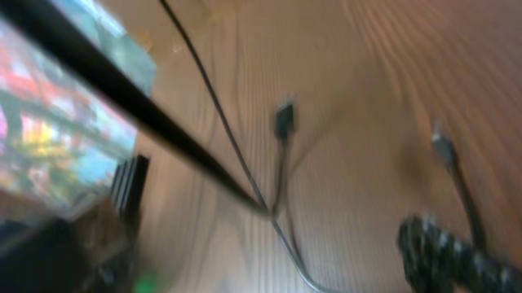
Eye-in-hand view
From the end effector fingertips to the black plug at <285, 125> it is 24.1 centimetres.
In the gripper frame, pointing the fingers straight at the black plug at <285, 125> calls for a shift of 3.2 centimetres to the right and 4.2 centimetres down.
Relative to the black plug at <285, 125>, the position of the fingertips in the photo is lower.
